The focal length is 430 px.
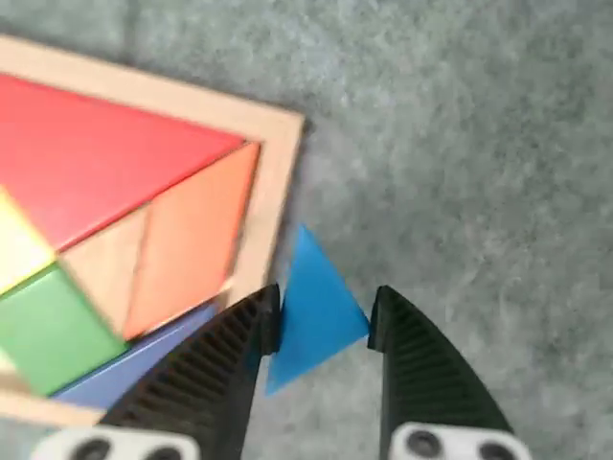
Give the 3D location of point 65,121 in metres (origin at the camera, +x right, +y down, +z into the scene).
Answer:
(-0.070, -0.030, 0.121)

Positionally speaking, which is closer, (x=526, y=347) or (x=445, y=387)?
(x=445, y=387)

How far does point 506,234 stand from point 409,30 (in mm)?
73

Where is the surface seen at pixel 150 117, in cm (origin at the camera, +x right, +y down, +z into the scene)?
(-4.7, -3.2, 12.2)

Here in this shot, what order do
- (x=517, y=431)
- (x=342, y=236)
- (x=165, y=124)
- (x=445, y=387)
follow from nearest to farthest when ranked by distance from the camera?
(x=445, y=387) → (x=165, y=124) → (x=342, y=236) → (x=517, y=431)

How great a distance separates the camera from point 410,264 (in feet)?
0.49

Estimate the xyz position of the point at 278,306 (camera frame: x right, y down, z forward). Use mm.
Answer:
(-11, 21, 120)

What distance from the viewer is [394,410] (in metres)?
0.08

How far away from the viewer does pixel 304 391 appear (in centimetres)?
15.8

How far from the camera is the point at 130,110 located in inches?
4.78

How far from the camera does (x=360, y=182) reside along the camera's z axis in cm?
14.0

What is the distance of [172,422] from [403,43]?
0.12 metres

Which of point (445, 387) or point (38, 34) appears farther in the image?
point (38, 34)

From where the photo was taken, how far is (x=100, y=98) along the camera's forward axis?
0.395ft

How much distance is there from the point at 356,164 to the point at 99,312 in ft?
0.31

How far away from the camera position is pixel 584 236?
0.488 ft

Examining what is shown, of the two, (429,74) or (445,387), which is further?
(429,74)

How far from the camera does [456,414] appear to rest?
0.264 ft

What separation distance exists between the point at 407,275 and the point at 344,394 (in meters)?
0.05

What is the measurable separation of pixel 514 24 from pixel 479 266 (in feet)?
0.25

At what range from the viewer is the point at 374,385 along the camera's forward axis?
15.9 centimetres

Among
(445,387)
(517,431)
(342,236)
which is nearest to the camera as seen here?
(445,387)

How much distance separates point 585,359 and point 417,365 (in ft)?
0.34
